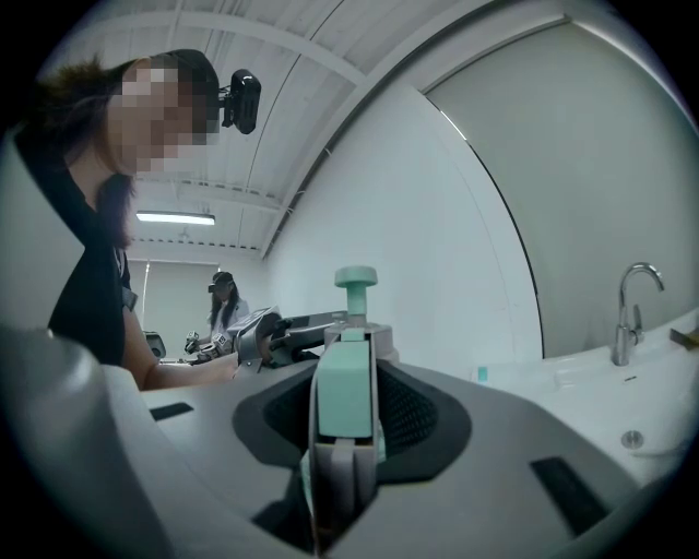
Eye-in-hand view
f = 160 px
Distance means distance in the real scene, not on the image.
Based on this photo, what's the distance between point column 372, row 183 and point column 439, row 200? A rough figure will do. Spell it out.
twenty inches
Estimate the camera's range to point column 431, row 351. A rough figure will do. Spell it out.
twenty-five inches
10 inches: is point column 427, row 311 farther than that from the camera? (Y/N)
Y
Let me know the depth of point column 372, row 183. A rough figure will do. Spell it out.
thirty-eight inches
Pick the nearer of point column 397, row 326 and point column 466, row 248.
point column 466, row 248
